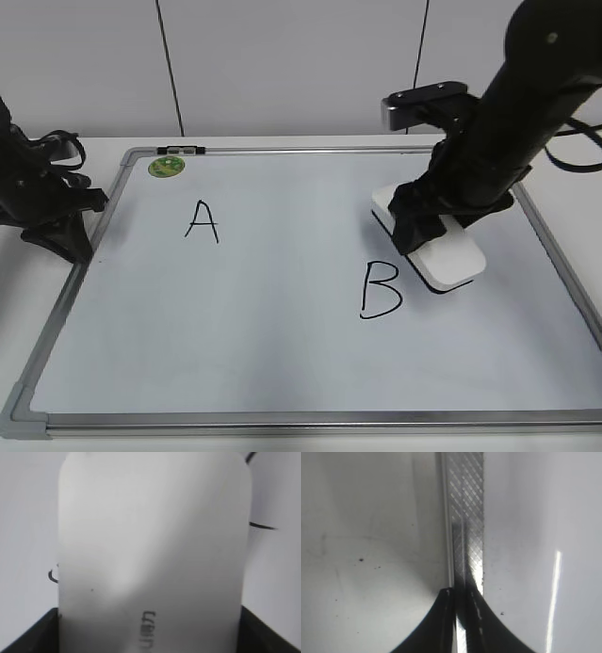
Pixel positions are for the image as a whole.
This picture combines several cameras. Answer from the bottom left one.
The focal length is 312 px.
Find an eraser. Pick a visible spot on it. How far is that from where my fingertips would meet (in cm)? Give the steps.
Where the fingertips would meet: pixel (145, 626), depth ≈ 12.1 cm
Eraser: pixel (150, 565), depth ≈ 10.1 cm
Ahead = object depth - fingertip depth = 10.1 - 12.1 = -2.0 cm
Right of the fingertips ≈ 0.2 cm
Down from the fingertips ≈ -2.4 cm
Distance = √(ahead² + right² + down²) = √((-2.0)² + 0.2² + (-2.4)²) = 3.1 cm
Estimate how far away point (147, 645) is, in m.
0.105
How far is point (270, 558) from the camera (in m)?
0.229
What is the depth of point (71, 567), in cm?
10.2
